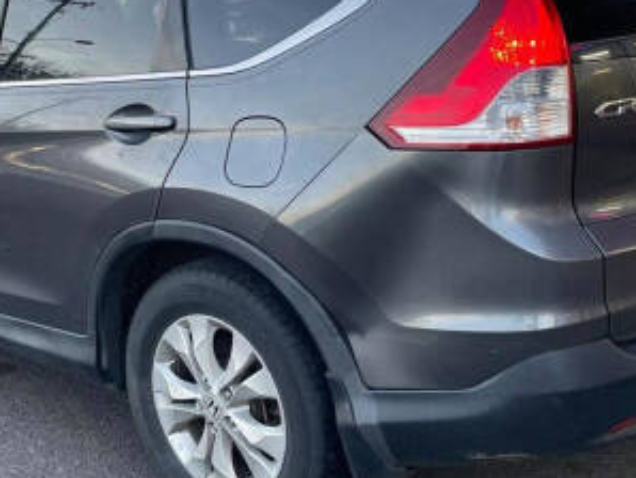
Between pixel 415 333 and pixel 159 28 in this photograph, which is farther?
pixel 159 28

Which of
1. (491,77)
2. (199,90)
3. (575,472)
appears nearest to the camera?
(491,77)

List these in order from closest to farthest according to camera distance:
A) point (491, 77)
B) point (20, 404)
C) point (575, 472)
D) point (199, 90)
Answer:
1. point (491, 77)
2. point (199, 90)
3. point (575, 472)
4. point (20, 404)

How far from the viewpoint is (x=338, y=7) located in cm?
270

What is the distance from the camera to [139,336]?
10.5 feet

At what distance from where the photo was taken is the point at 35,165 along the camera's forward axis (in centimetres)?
335

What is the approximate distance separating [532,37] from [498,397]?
2.70 feet

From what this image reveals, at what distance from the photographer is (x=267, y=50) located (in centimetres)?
282

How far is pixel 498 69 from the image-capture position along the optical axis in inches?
97.7

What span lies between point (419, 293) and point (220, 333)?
71 cm

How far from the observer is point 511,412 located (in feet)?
8.44

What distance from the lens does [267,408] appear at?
9.89ft

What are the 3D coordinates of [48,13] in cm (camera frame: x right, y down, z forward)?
(-87, -73, 346)

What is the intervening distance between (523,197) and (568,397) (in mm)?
467

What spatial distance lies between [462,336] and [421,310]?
111 millimetres

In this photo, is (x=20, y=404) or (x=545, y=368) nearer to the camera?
(x=545, y=368)

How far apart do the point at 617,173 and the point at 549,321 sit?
1.28ft

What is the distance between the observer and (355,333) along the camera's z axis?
2687mm

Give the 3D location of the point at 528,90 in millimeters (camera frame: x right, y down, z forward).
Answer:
(464, -330, 2473)

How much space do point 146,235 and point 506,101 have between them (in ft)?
3.62

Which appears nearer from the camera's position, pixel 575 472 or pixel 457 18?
pixel 457 18

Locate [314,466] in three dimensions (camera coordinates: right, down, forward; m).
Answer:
(-0.01, 0.59, 2.86)

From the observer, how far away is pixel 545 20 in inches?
98.0
